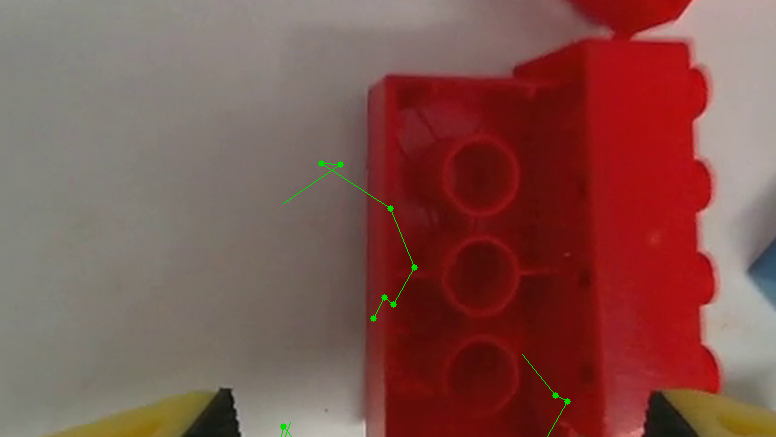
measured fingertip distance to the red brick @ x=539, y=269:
0.034 m
